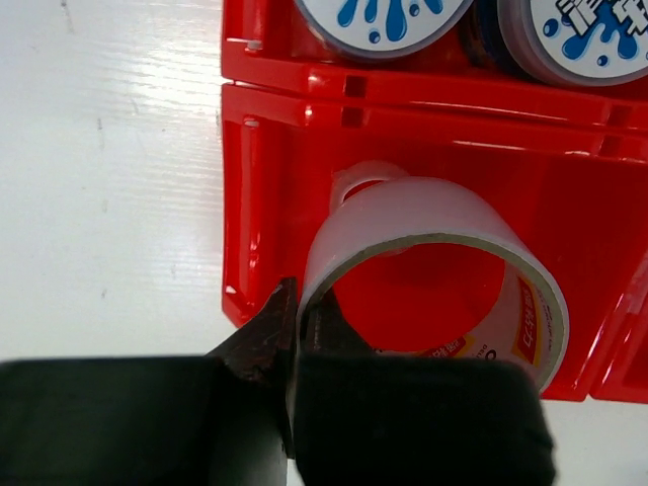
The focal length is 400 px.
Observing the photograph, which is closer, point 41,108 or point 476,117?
point 476,117

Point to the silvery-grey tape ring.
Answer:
(405,213)

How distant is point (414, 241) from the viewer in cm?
11.0

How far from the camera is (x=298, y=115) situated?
0.440 ft

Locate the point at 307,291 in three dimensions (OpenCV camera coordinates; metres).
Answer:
(-0.005, 0.013, 0.116)

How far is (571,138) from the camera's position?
0.133 m

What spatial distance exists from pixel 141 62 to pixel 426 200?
16.2cm

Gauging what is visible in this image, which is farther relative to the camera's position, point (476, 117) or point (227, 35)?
point (227, 35)

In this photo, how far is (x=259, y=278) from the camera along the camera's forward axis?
0.674ft

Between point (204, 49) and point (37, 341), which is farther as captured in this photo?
point (37, 341)

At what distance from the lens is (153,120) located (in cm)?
20.7

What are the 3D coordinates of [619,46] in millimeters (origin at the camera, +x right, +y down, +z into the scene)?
(95, -64, 126)

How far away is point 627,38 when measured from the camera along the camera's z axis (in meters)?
0.125

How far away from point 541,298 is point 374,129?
7.6 cm

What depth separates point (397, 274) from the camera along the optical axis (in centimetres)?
23.6

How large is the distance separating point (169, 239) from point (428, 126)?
166 mm

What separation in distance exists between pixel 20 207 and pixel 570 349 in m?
0.298

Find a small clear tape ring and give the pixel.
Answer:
(354,182)

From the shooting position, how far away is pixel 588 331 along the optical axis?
6.58 inches
